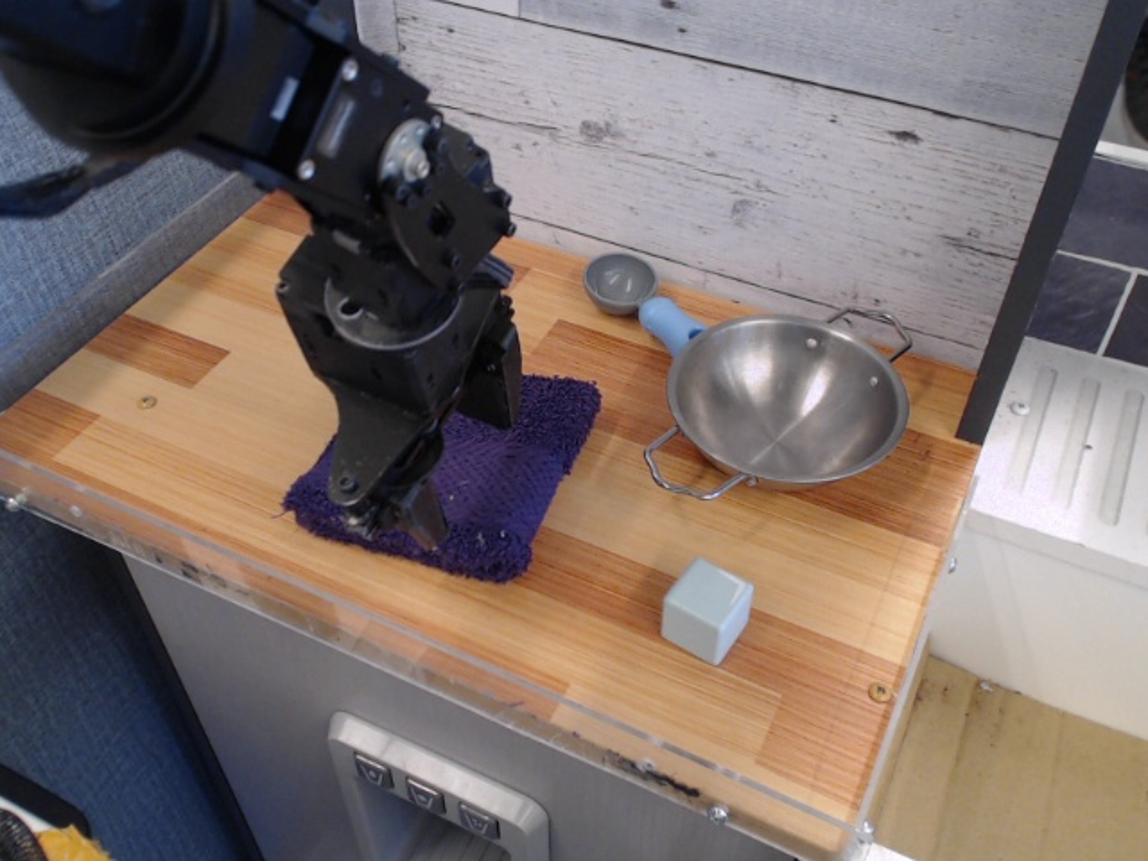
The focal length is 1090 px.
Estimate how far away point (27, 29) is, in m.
0.152
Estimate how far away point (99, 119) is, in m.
0.177
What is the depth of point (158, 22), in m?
0.172
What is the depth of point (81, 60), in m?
0.162
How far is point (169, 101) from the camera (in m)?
0.178
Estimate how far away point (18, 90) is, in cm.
18.0
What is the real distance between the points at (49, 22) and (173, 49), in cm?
2.0
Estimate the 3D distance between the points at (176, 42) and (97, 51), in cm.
1.2
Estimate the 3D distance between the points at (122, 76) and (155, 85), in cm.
0.5
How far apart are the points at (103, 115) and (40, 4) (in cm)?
2.5
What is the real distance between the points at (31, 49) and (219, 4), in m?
0.030
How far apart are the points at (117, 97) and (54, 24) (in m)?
0.019
